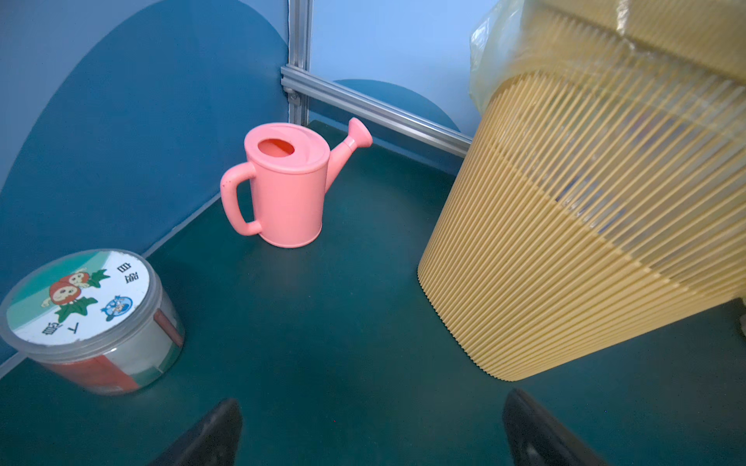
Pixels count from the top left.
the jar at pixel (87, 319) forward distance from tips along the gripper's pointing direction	8.1 centimetres
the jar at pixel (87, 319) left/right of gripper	Left
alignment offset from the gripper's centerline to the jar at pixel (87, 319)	Left by 18.7 centimetres, down by 2.6 centimetres
